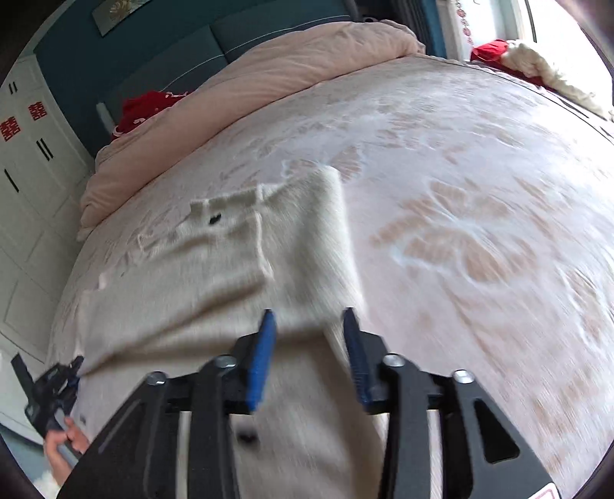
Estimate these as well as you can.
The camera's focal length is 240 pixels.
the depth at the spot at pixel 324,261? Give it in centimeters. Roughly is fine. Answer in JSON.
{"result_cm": 19}
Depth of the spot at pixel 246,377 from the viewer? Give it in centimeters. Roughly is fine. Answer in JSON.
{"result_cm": 7}
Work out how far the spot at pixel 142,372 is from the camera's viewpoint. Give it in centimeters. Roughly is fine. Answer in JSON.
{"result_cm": 19}
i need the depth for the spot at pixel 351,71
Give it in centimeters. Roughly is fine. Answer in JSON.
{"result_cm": 76}
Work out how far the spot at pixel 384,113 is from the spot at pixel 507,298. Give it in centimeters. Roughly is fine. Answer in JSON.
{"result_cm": 40}
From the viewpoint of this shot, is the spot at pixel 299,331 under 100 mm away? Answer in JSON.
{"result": false}
